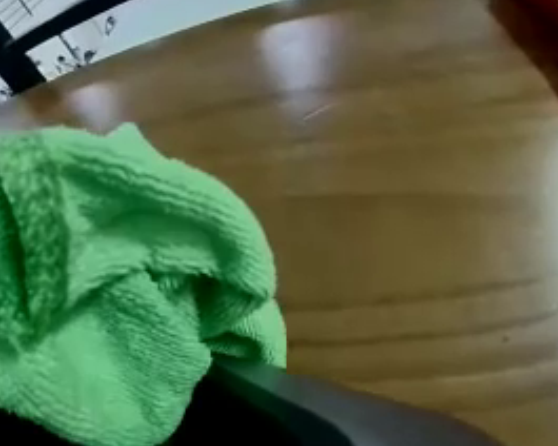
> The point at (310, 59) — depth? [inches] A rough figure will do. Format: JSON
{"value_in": 9}
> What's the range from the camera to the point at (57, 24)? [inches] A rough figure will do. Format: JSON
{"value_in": 13}
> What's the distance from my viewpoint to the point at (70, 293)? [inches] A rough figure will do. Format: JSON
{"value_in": 2}
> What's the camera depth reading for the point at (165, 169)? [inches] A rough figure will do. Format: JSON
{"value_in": 3}
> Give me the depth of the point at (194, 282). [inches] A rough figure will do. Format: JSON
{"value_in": 3}
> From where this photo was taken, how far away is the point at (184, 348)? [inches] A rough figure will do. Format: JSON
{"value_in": 3}
